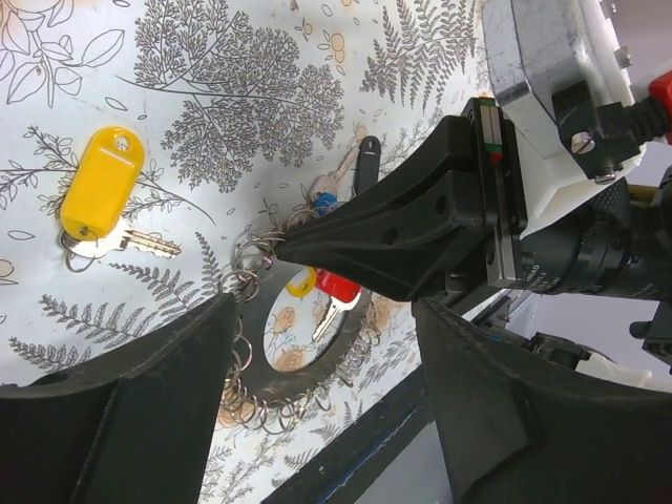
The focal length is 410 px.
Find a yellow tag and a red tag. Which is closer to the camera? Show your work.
Yellow tag: pixel (112, 160), depth ~ 16.7 cm
Red tag: pixel (328, 286), depth ~ 29.1 cm
Compare the depths: 16.7 < 29.1
Closer: yellow tag
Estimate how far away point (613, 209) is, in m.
0.18
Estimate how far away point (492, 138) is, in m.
0.16
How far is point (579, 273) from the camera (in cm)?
18.5
